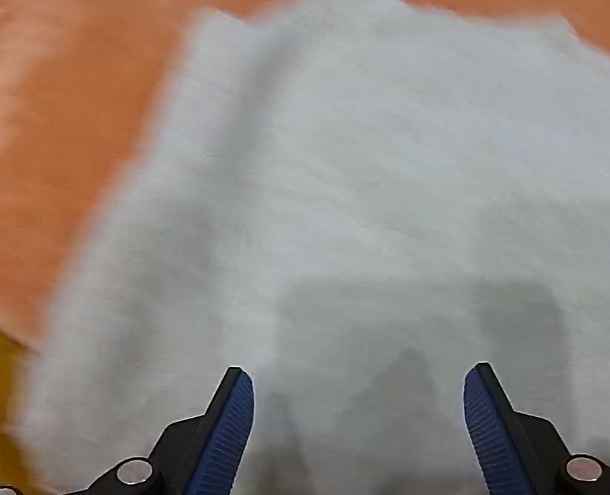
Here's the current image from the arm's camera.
(1) Could you tell me how far apart the surface at (353, 275) and the surface at (551, 469) really are? Reply in plain English.
Solution: The Euclidean distance from the surface at (353, 275) to the surface at (551, 469) measures 11.3 cm.
(2) Could you tell me how far apart the surface at (99, 126) and the surface at (373, 367) really are? Reply in plain English.
Solution: The Euclidean distance from the surface at (99, 126) to the surface at (373, 367) measures 17.4 cm.
(3) Could you tell me how far apart the surface at (147, 138) and the surface at (52, 299) really are? Reply in plain English.
Solution: The Euclidean distance from the surface at (147, 138) to the surface at (52, 299) measures 8.6 cm.
(4) At what distance from the camera does the surface at (99, 126) appear? Reply in plain English.
Solution: The surface at (99, 126) sits 21.9 cm from the camera.
(5) Please report the distance between the lens and the surface at (551, 469). Reply in plain English.
Solution: The depth of the surface at (551, 469) is 7.3 cm.
(6) Ranking the surface at (373, 367) and the surface at (147, 138) by distance from the camera, which comes out farther? Reply in plain English.
Solution: Comparing the surface at (147, 138) and the surface at (373, 367), the more distant object is the surface at (147, 138).
